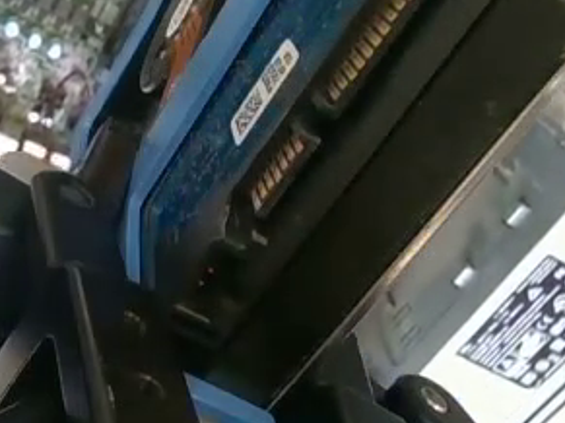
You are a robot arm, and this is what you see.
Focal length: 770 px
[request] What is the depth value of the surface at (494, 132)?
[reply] Depth: 9.5 cm.
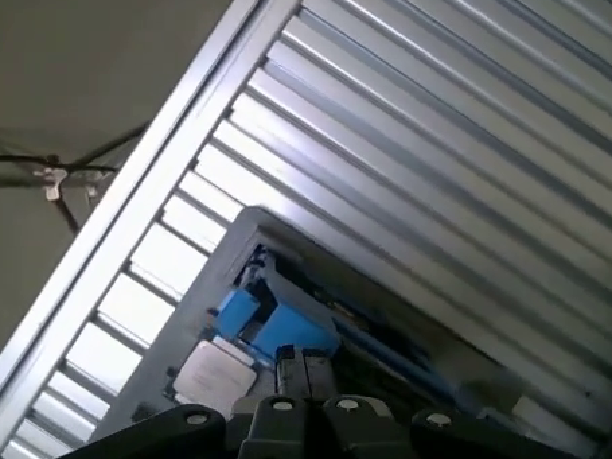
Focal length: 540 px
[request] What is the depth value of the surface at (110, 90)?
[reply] Depth: 107.3 cm.
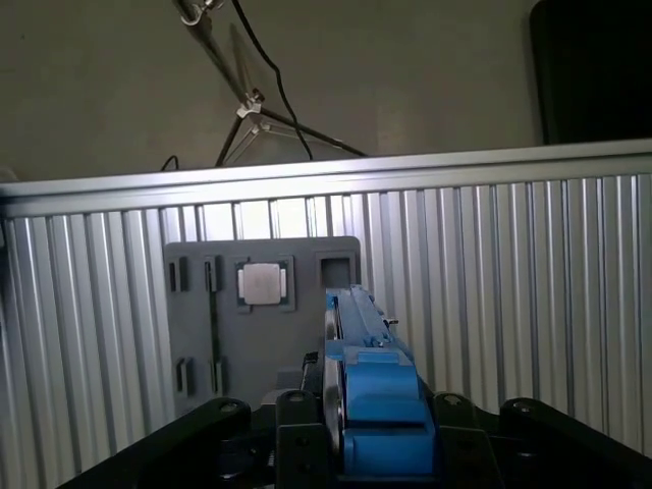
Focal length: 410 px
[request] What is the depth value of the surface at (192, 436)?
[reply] Depth: 9.7 cm.
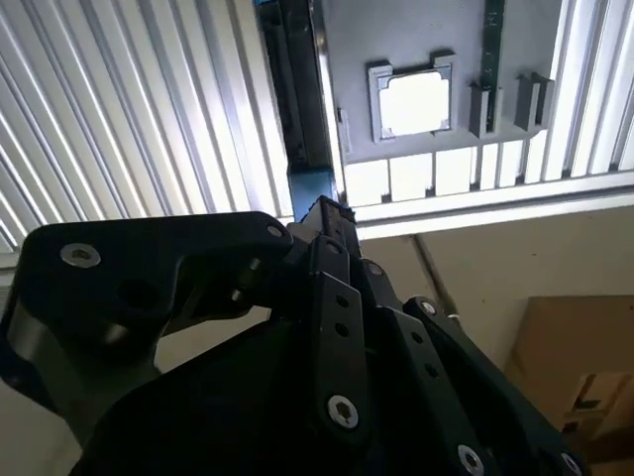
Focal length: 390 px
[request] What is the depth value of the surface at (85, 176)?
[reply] Depth: 34.3 cm.
